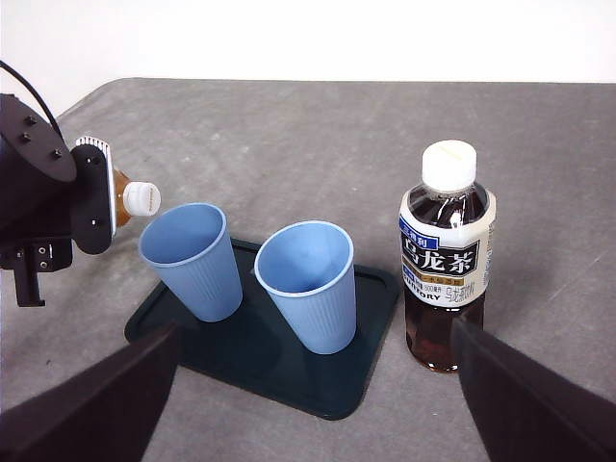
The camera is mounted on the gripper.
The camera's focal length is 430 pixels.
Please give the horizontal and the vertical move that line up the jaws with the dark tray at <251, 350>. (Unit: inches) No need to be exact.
2 left and 7 down
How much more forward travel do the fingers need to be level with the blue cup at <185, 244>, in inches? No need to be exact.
12
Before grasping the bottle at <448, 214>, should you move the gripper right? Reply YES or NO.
YES
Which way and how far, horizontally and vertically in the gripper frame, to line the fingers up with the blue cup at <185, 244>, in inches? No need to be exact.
5 left and 4 down
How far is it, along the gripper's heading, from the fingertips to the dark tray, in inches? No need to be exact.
10
